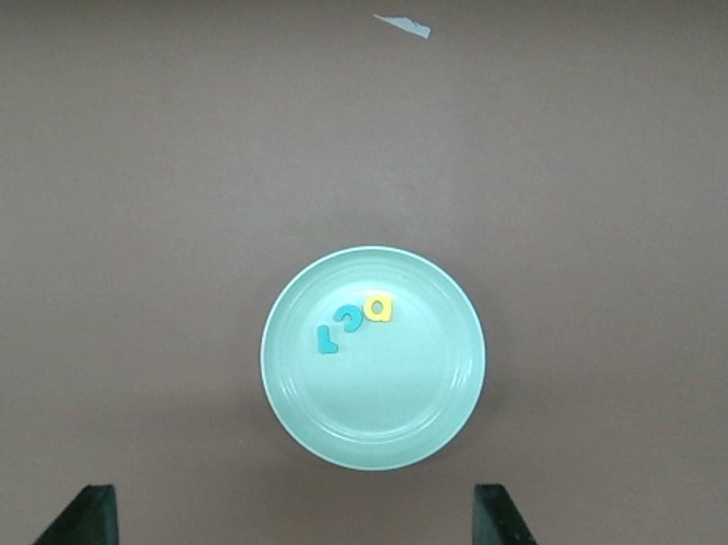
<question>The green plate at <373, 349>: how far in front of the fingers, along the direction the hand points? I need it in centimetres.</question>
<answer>38.5 cm.</answer>
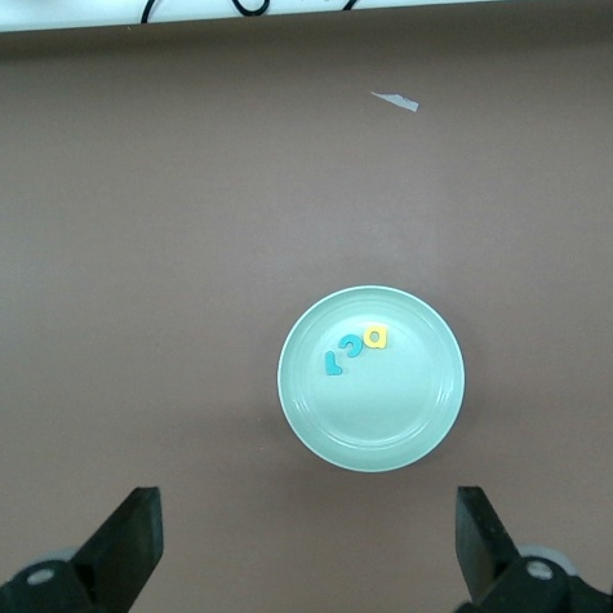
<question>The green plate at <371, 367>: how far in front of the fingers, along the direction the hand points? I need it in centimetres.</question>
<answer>38.3 cm.</answer>
